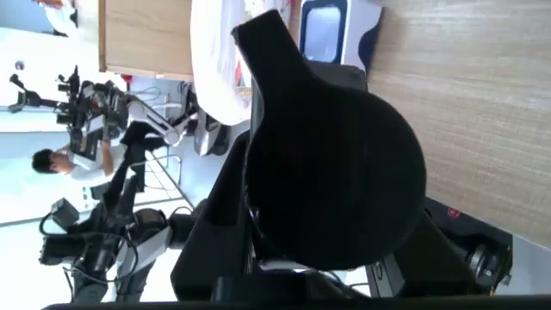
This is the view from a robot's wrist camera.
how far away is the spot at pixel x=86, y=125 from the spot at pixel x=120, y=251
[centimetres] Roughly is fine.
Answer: 134 cm
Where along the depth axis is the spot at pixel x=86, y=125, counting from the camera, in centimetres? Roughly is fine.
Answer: 160 cm
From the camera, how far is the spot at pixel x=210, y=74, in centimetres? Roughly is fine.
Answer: 61 cm
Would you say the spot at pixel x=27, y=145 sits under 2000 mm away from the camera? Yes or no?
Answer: no
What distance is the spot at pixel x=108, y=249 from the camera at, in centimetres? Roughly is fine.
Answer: 54 cm
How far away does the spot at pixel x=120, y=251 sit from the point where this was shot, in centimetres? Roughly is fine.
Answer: 56 cm
